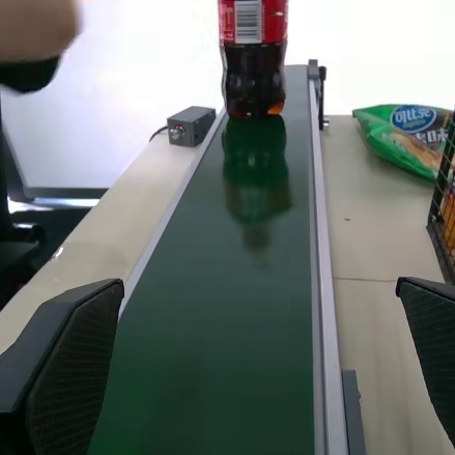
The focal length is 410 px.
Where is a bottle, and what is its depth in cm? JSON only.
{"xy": [252, 25], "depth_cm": 33.9}
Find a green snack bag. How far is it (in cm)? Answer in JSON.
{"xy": [406, 135], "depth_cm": 43.6}
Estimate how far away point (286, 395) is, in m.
0.138
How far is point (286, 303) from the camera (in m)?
0.174
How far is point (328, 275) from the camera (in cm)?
18.7
